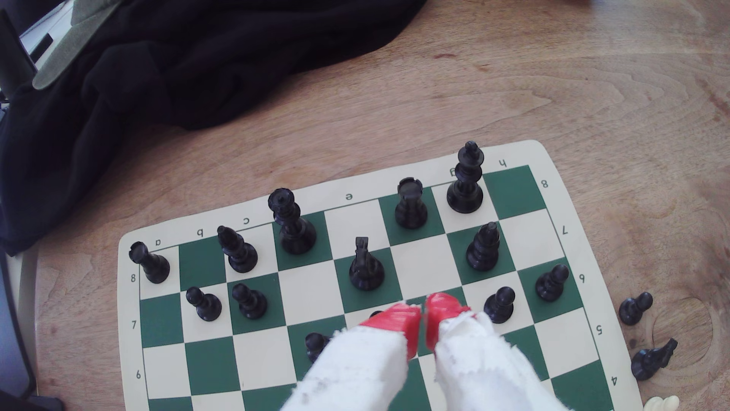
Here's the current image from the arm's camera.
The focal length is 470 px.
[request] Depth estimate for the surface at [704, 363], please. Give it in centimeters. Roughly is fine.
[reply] 24 centimeters.
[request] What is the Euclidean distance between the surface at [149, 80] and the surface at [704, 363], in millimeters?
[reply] 448 millimeters.
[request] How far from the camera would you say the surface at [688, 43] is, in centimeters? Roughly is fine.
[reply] 39 centimeters.
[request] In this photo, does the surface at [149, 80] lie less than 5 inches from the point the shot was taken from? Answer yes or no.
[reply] No.
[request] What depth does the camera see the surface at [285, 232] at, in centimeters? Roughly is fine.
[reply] 29 centimeters.
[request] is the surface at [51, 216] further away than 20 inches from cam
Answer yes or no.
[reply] No.
